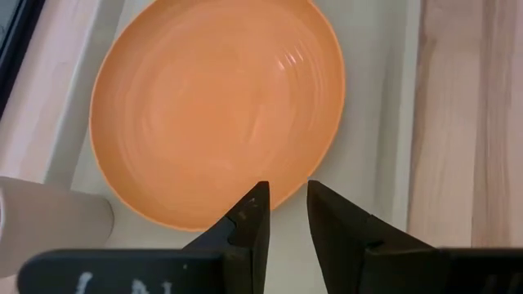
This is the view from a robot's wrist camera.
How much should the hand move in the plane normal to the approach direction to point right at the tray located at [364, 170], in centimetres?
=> 7.5 cm right / 3.8 cm down
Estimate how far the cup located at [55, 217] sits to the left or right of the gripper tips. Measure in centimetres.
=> 18.4 cm left
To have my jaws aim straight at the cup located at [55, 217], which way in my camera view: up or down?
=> Down
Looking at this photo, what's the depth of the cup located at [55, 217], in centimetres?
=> Roughly 21.8 cm
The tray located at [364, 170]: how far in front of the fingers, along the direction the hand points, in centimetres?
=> Roughly 11.0 cm
